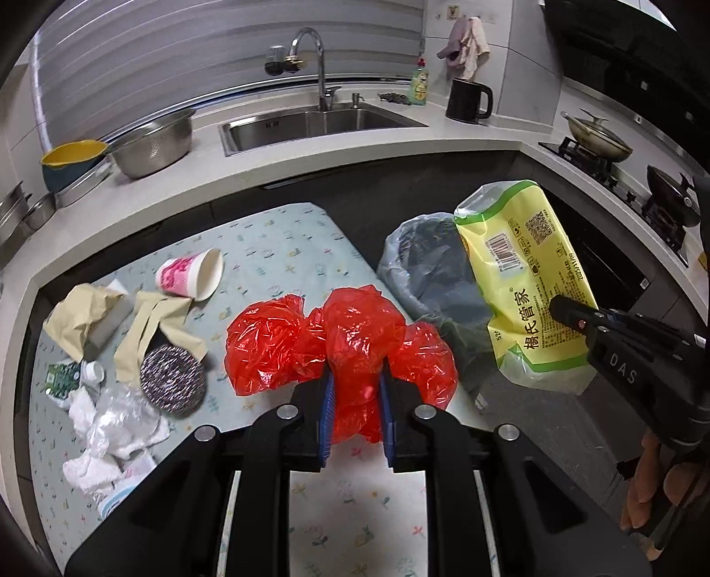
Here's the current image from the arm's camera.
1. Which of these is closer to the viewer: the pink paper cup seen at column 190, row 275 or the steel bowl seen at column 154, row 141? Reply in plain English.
I'd say the pink paper cup.
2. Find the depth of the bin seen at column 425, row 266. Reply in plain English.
About 0.526 meters from the camera.
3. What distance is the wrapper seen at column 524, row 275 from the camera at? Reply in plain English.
0.186 meters from the camera.
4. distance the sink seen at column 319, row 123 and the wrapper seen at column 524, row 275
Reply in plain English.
Roughly 0.955 meters in a straight line.
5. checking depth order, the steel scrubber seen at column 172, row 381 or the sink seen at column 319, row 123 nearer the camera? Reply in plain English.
The closer one is the steel scrubber.
